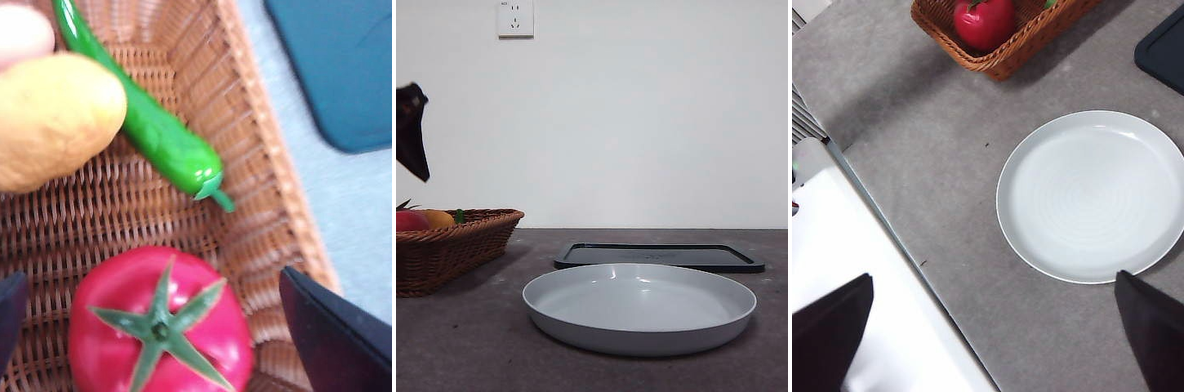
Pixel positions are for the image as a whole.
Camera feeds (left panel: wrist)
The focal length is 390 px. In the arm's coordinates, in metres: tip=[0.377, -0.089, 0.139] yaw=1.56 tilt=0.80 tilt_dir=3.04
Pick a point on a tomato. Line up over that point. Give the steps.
Tomato: at (162, 332)
Where the gripper would land: (150, 298)
Gap right in the image: about 0.005 m
Gap up in the image: about -0.013 m
Image right, in the arm's axes = (cos(yaw), sin(yaw)) = (cos(1.56), sin(1.56)) = (0.011, 1.000)
Image up, in the arm's axes = (-sin(yaw), cos(yaw)) = (-1.000, 0.011)
Move = gap right * image right + gap up * image up = 0.005 * (0.011, 1.000) + (-0.013) * (-1.000, 0.011) = (0.013, 0.005) m
Goal = tip + move = (0.377, -0.089) + (0.013, 0.005) = (0.390, -0.084) m
Length of the move = sqrt(0.013^2 + 0.005^2) = 0.014 m
Lined up to begin with (within 0.02 m)? 0.014 < 0.02, so yes
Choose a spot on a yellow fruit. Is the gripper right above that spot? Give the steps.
Yellow fruit: at (38, 121)
Where the gripper would land: (150, 298)
Gap right in the image: about -0.054 m
Gap up in the image: about 0.084 m
Image right, in the arm's axes = (cos(yaw), sin(yaw)) = (cos(1.56), sin(1.56)) = (0.011, 1.000)
Image up, in the arm's axes = (-sin(yaw), cos(yaw)) = (-1.000, 0.011)
Move = gap right * image right + gap up * image up = -0.054 * (0.011, 1.000) + 0.084 * (-1.000, 0.011) = (-0.085, -0.053) m
Goal = tip + move = (0.377, -0.089) + (-0.085, -0.053) = (0.292, -0.142) m
Length of the move = sqrt((-0.085)^2 + (-0.053)^2) = 0.100 m
Lined up (within 0.02 m)? 0.100 >= 0.02, so no
